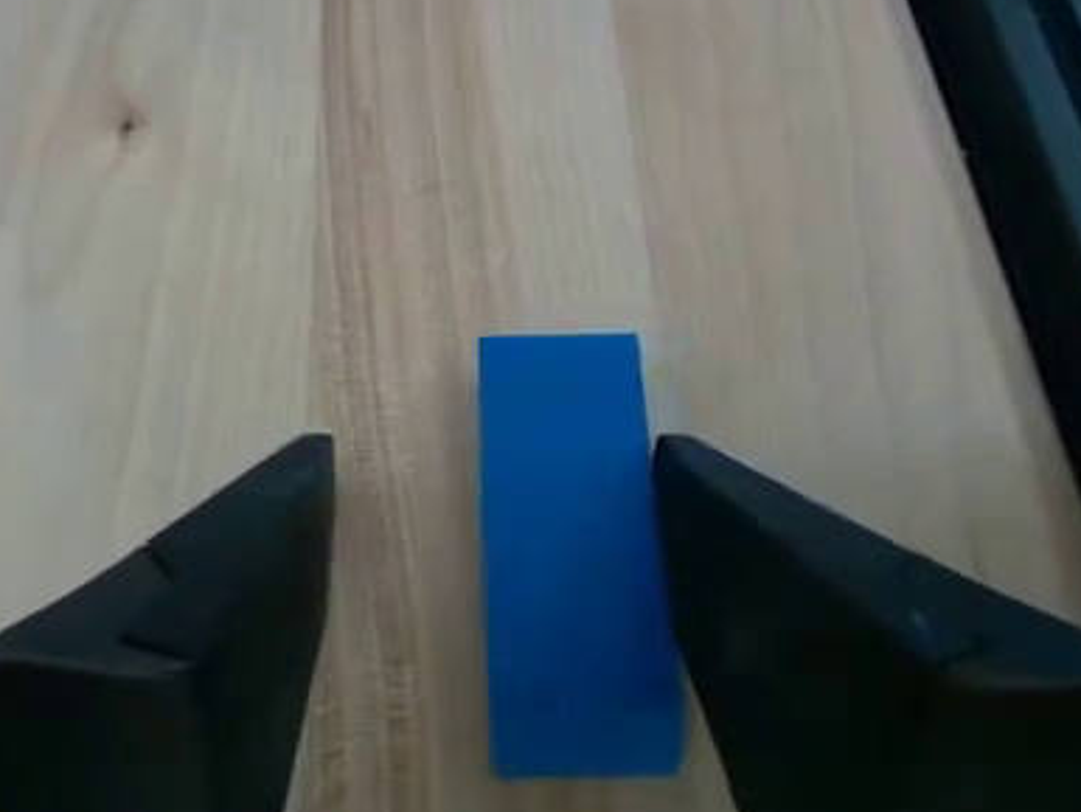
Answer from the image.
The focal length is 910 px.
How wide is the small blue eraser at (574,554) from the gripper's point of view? ~2.0 cm
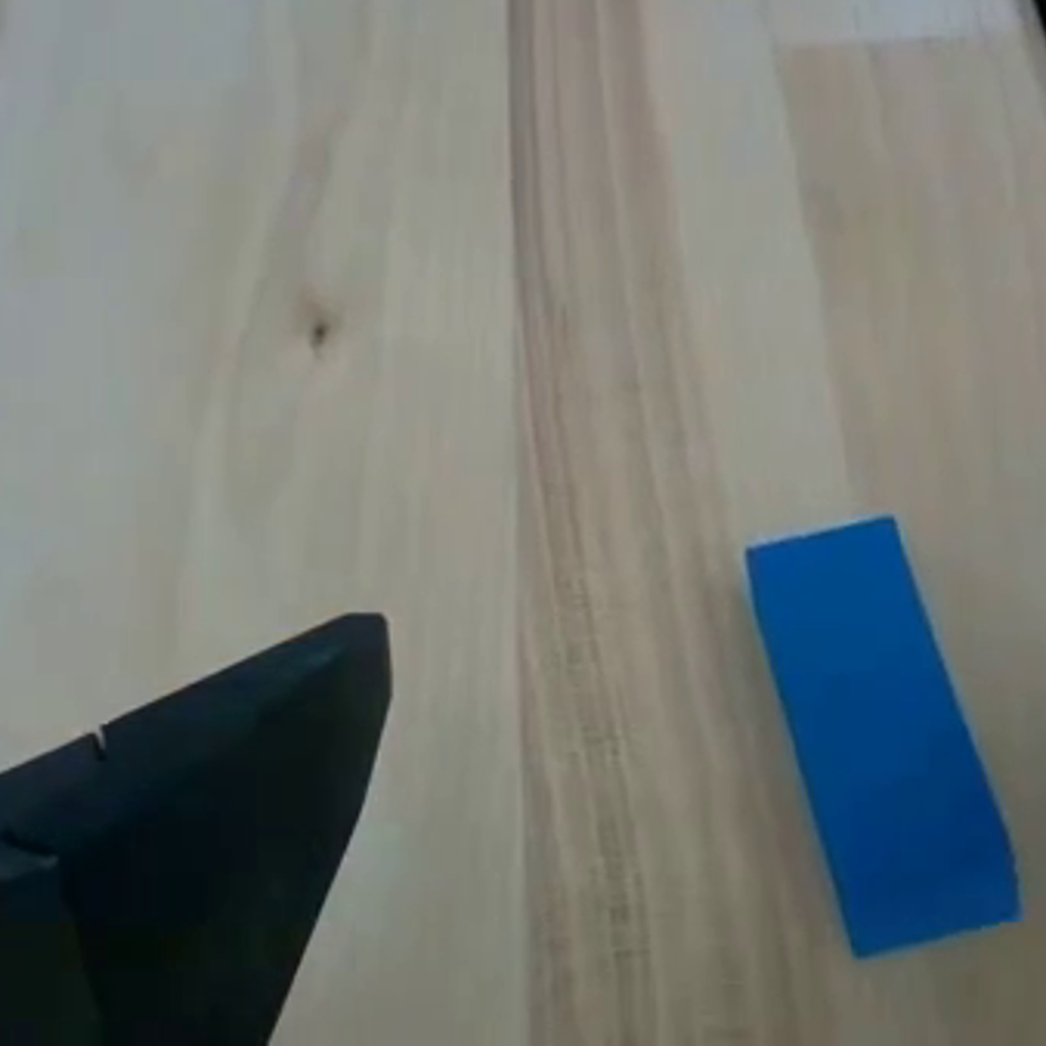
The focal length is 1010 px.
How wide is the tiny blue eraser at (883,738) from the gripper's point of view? ~2.1 cm
